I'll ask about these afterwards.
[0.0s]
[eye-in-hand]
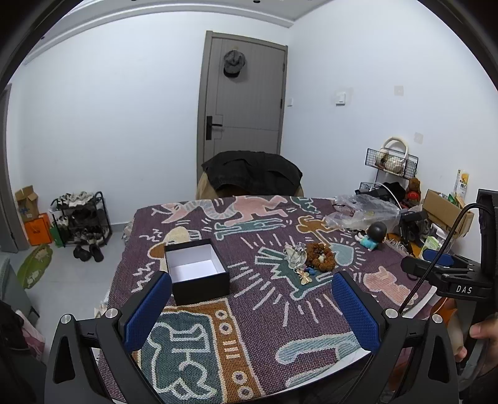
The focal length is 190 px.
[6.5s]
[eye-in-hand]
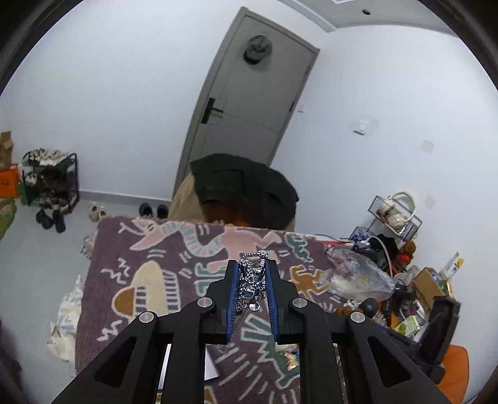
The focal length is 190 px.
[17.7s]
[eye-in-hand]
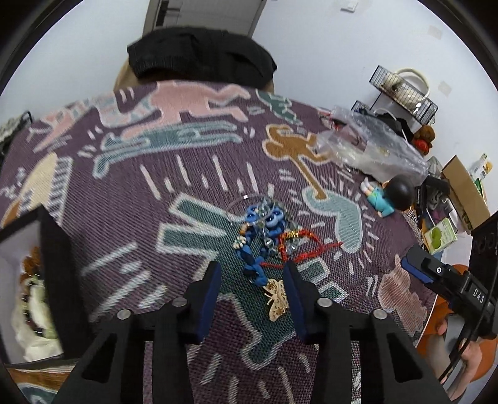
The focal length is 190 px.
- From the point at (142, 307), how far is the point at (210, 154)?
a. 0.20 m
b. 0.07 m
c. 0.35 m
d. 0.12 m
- a. 0.20 m
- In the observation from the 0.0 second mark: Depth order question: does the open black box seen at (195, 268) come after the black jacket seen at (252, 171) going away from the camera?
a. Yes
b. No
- b. No
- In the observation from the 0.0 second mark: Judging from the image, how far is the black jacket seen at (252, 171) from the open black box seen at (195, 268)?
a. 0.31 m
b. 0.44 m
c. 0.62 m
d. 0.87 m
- c. 0.62 m
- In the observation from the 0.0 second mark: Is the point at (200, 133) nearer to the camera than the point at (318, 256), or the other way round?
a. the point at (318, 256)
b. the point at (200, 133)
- a. the point at (318, 256)
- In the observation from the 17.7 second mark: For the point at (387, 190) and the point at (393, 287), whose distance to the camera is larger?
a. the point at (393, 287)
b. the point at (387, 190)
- b. the point at (387, 190)
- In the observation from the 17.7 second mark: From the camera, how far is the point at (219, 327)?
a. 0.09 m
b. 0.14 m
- b. 0.14 m
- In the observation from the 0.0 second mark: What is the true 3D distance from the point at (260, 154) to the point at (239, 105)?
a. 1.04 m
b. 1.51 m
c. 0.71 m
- a. 1.04 m
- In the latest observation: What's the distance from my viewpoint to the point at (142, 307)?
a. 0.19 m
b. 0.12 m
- b. 0.12 m
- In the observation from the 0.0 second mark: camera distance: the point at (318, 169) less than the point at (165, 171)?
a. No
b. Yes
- b. Yes
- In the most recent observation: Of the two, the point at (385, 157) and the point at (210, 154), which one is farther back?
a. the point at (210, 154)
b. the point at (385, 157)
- b. the point at (385, 157)
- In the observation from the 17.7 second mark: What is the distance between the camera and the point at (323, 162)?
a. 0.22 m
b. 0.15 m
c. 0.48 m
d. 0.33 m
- d. 0.33 m
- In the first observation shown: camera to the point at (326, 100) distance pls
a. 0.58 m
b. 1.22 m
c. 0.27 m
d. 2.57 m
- b. 1.22 m
